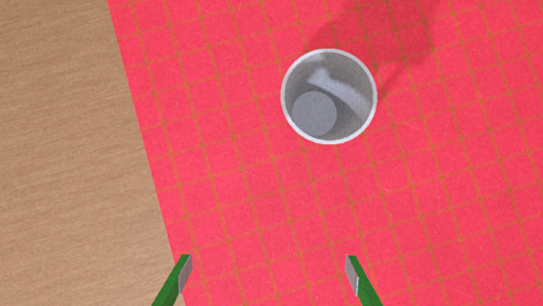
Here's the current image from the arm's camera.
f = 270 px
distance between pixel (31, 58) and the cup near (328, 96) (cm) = 141.5
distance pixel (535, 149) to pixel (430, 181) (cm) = 12.5
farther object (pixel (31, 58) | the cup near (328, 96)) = pixel (31, 58)
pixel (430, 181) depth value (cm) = 29.4
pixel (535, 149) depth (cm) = 29.6
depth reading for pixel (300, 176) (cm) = 29.4
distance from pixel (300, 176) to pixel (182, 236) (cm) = 13.9
